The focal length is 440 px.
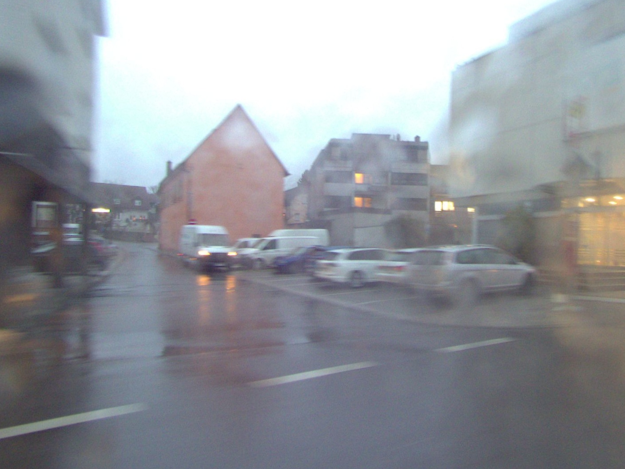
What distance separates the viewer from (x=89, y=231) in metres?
17.5

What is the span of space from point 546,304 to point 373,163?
42.8m

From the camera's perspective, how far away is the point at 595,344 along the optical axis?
55.1 ft

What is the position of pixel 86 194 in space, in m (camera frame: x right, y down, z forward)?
(-8.24, -1.42, 16.17)

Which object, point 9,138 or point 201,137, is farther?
point 201,137

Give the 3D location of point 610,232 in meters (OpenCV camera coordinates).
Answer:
(11.73, -0.09, 16.93)

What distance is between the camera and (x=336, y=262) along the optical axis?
16.2 metres

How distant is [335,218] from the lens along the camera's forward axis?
40.5m

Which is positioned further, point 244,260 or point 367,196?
point 367,196

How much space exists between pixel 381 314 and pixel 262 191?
2860 cm

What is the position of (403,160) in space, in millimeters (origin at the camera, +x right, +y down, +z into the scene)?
(10906, -8458, 51964)

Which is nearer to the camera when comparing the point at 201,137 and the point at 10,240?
the point at 10,240

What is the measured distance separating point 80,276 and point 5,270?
351 inches

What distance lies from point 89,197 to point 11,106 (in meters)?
10.0

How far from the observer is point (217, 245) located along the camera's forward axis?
2505 cm

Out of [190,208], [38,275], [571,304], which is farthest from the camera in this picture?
[190,208]

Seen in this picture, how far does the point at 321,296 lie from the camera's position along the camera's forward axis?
13396 mm

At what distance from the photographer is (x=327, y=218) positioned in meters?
40.6

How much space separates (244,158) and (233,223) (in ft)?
17.6

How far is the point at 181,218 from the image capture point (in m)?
35.7

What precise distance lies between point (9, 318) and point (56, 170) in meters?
4.54

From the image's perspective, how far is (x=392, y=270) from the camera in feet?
46.9

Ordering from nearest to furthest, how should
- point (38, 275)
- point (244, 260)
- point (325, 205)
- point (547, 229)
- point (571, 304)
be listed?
point (571, 304)
point (38, 275)
point (547, 229)
point (244, 260)
point (325, 205)
